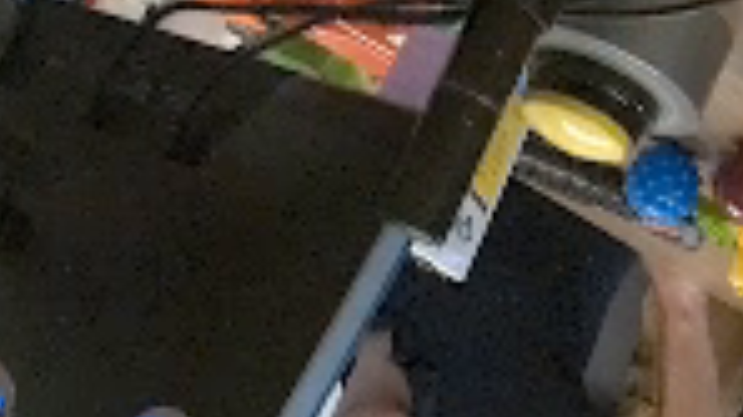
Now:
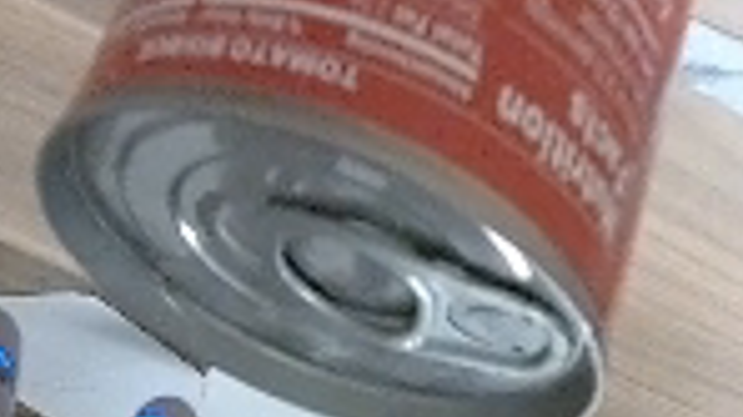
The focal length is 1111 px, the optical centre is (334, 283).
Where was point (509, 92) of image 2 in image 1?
out of view
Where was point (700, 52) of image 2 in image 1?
out of view
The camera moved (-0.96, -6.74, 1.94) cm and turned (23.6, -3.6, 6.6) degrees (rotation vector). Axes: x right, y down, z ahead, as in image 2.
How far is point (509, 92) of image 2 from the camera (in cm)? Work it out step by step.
Match in image 1: out of view, so can't triangulate
Depth ≈ 10.5 cm
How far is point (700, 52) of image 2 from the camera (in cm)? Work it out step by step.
Match in image 1: out of view, so can't triangulate
Depth ≈ 22.1 cm
